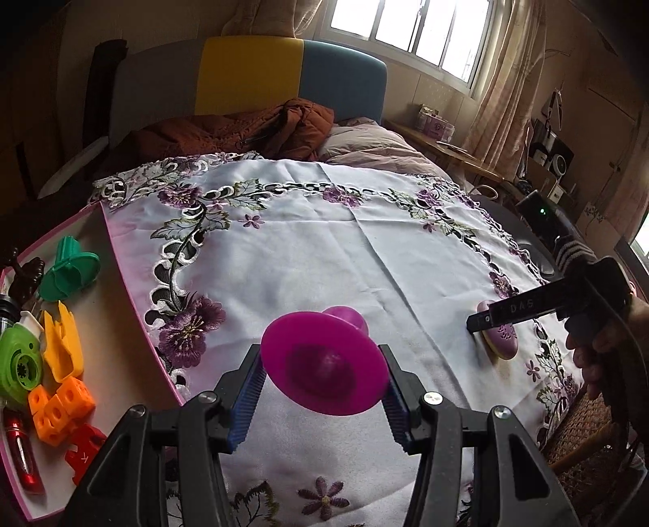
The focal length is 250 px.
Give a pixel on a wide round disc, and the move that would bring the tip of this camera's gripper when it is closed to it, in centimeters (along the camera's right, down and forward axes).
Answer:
[325,367], offset (0.3, -0.1, -3.3)

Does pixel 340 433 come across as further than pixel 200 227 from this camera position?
No

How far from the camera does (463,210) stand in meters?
0.451

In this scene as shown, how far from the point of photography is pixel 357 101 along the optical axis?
0.801 meters

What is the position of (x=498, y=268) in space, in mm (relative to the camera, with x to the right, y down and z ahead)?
(294, -24, 333)

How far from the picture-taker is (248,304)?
7.52 inches

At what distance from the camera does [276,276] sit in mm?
218

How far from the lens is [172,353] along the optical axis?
153mm

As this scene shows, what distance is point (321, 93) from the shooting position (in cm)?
74.2

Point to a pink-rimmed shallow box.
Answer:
(119, 285)

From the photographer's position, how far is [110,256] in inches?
7.32

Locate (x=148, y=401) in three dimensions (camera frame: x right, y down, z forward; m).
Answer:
(-0.109, 0.075, 0.119)

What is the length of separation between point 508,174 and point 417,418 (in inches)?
74.30

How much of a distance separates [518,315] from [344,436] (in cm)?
15.5

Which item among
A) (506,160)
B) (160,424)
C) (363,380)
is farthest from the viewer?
(506,160)

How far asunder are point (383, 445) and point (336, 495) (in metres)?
0.046

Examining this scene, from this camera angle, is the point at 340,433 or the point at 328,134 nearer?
the point at 340,433

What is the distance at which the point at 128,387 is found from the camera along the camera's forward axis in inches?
4.74

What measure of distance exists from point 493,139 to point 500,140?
2.12 inches
